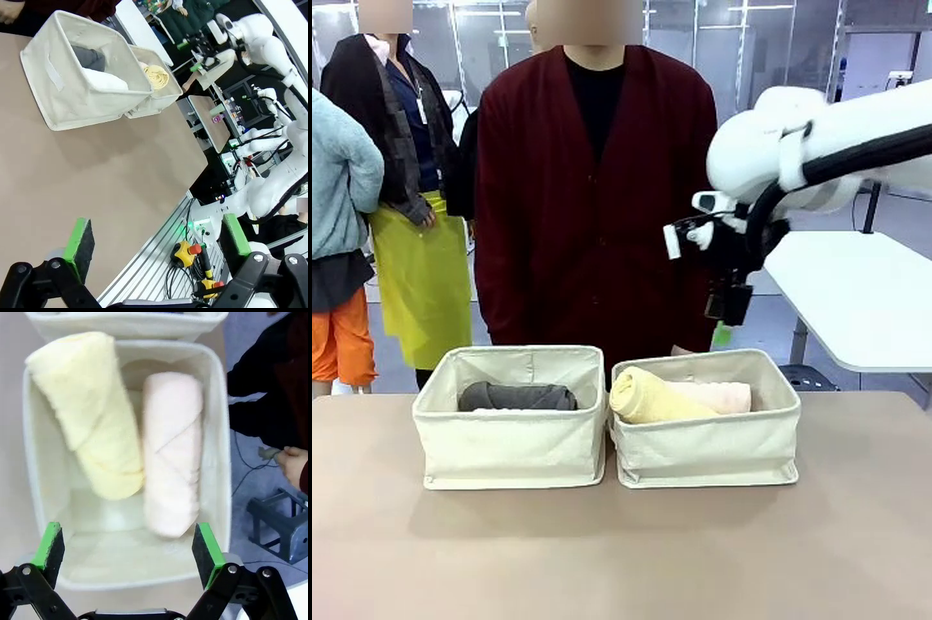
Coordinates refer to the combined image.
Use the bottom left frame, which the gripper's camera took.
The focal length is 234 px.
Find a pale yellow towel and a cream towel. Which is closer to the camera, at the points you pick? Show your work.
Pale yellow towel: at (91, 408), depth ≈ 20.4 cm
Cream towel: at (171, 446), depth ≈ 27.4 cm
Compare the depths: 20.4 < 27.4
Closer: pale yellow towel
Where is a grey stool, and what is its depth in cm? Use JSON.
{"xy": [280, 527], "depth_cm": 110.3}
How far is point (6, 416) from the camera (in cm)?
33.0
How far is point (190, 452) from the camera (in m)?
0.28
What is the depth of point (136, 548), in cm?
33.4
